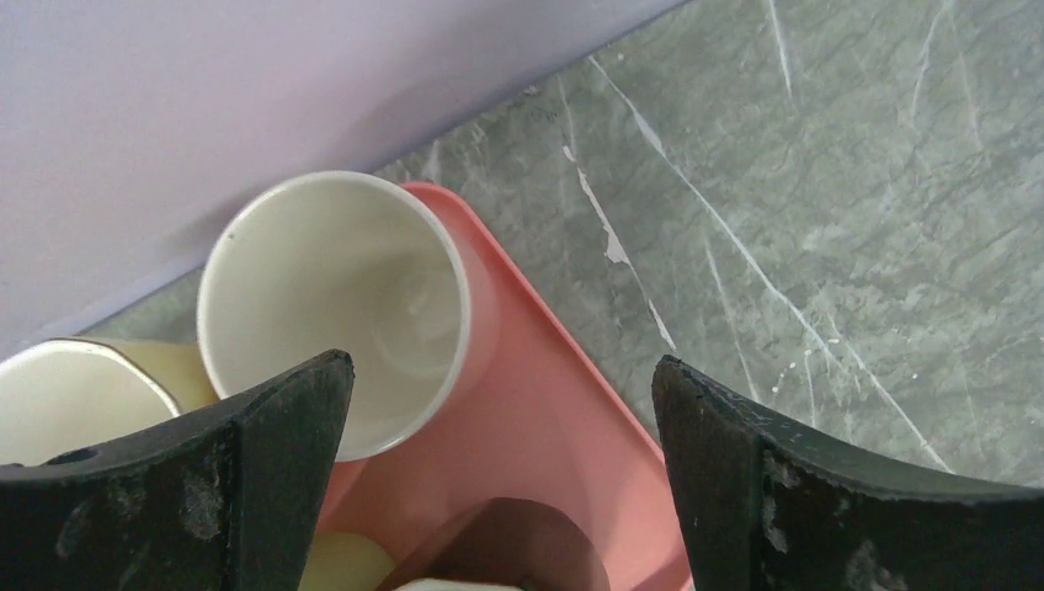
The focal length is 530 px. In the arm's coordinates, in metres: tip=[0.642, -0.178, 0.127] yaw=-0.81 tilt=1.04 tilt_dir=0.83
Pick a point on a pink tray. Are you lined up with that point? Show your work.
Pink tray: pixel (579, 431)
Where the gripper would land, going straight down: (531, 367)
Error right in the image ≈ 0.021 m
Error up in the image ≈ -0.028 m
Image right, in the arm's axes = (cos(yaw), sin(yaw)) = (cos(-0.81), sin(-0.81)) = (0.689, -0.724)
Image up, in the arm's axes = (-sin(yaw), cos(yaw)) = (0.724, 0.689)
Move = error right * image right + error up * image up = 0.021 * (0.689, -0.724) + (-0.028) * (0.724, 0.689) = (-0.006, -0.034) m
Target = tip + move = (0.642, -0.178) + (-0.006, -0.034) = (0.636, -0.212) m
Distance to move = sqrt((-0.006)^2 + (-0.034)^2) = 0.035 m
Lined up (within 0.02 m)? 0.035 >= 0.02, so no
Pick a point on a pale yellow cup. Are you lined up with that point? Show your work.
Pale yellow cup: pixel (74, 394)
Where the gripper would land, going straight down: (531, 367)
Error right in the image ≈ -0.121 m
Error up in the image ≈ -0.011 m
Image right, in the arm's axes = (cos(yaw), sin(yaw)) = (cos(-0.81), sin(-0.81)) = (0.689, -0.724)
Image up, in the arm's axes = (-sin(yaw), cos(yaw)) = (0.724, 0.689)
Move = error right * image right + error up * image up = -0.121 * (0.689, -0.724) + (-0.011) * (0.724, 0.689) = (-0.091, 0.080) m
Target = tip + move = (0.642, -0.178) + (-0.091, 0.080) = (0.551, -0.098) m
Distance to move = sqrt((-0.091)^2 + 0.080^2) = 0.121 m
Lined up (within 0.02 m)? 0.121 >= 0.02, so no
